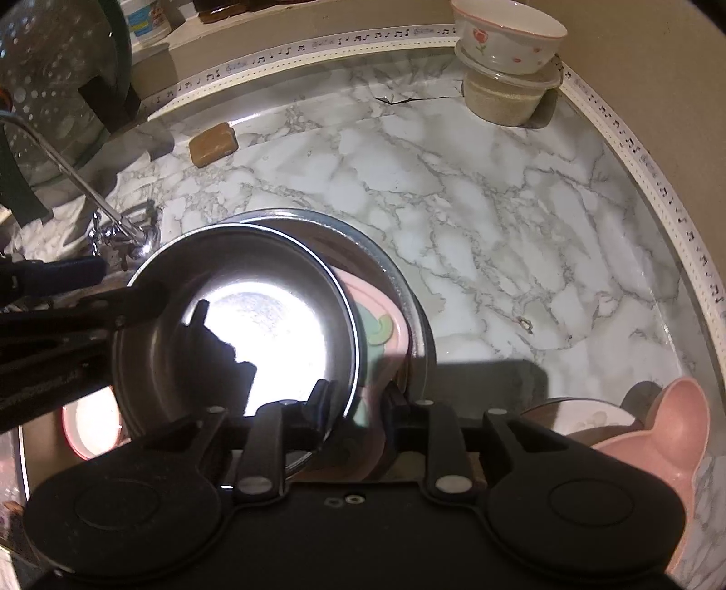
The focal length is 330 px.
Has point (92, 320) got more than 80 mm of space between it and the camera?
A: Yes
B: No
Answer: A
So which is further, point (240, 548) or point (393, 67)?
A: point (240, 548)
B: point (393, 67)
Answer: B
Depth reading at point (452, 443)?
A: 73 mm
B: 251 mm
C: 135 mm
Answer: A
